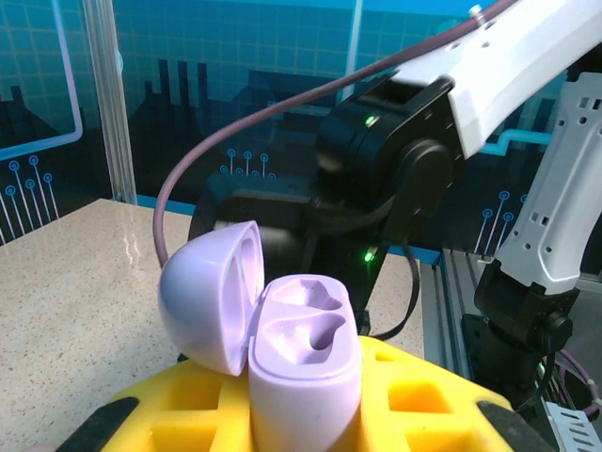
Q1. the depth at pixel x=292, y=375? (in meters) Digits only.
A1. 0.06

Q2. Find the distance between the open charging case at x=306, y=330 and pixel x=39, y=211. (in meters) Digits only.
A2. 0.79

Q3. Based on this photo, what's the distance between pixel x=444, y=402 and pixel x=578, y=32? (in meters) Digits only.
A3. 0.27

Q4. Identify the one closer to the camera: pixel x=39, y=211 or the open charging case at x=306, y=330.
A4. open charging case at x=306, y=330

